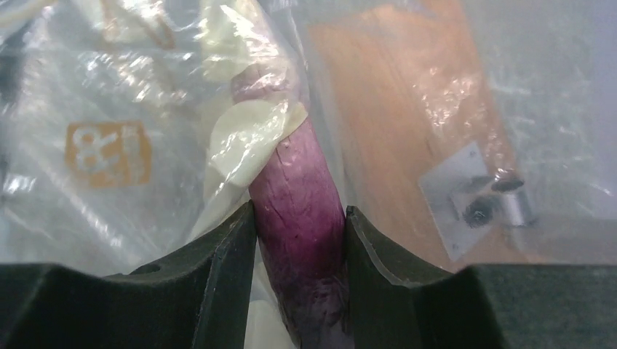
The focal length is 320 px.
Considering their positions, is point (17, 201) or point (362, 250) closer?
point (362, 250)

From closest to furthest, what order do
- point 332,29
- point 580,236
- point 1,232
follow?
point 1,232 < point 332,29 < point 580,236

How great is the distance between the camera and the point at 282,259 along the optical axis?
0.431 ft

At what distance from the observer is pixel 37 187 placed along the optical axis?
19.6 centimetres

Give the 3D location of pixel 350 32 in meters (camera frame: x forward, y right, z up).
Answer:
(0.290, 0.033, 0.130)

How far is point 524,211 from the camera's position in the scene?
0.281 m

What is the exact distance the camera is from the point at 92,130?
0.690 feet

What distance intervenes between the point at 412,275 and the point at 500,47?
447mm

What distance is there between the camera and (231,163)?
13.4cm

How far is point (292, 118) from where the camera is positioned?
14.0 centimetres

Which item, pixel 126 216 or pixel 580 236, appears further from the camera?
pixel 580 236

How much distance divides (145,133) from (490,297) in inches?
9.45

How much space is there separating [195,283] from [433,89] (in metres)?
0.325

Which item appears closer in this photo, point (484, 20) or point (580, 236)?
point (484, 20)

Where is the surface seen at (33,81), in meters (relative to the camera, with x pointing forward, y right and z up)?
(0.198, -0.179, 0.058)

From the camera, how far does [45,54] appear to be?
0.662 feet

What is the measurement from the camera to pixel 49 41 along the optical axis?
0.203 meters

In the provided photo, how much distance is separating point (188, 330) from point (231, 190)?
0.238 feet

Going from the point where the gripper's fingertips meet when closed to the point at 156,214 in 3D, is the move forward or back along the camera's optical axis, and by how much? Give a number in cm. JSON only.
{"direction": "forward", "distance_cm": 7.6}

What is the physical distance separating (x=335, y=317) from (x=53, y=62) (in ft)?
0.767

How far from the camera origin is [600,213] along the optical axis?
0.492 m

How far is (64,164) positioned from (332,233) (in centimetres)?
18.6

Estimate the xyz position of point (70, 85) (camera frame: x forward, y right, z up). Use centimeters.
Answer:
(20.7, -16.2, 5.8)

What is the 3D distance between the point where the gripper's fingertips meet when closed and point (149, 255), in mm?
138

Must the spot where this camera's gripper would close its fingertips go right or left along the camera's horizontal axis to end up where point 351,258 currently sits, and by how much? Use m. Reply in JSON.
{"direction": "right", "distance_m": 0.020}

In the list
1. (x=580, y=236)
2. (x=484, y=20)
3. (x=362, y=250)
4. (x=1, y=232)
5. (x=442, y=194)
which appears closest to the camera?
(x=362, y=250)

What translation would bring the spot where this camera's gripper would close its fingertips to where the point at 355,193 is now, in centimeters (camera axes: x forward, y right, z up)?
(14.4, 4.4, -0.1)
